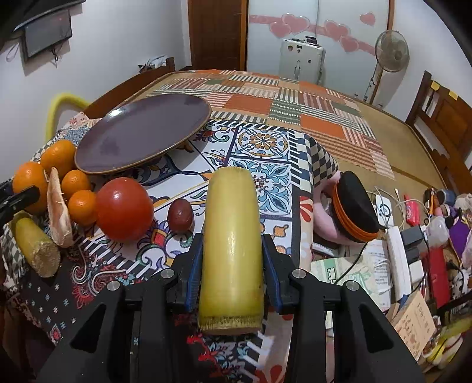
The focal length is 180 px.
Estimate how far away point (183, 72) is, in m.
1.062
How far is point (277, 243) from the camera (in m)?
0.129
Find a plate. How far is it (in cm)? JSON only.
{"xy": [139, 133], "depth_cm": 21.2}
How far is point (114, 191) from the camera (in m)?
0.106
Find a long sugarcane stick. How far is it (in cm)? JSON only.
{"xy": [232, 244], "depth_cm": 9.5}
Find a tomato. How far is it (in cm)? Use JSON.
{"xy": [124, 209], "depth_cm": 10.4}
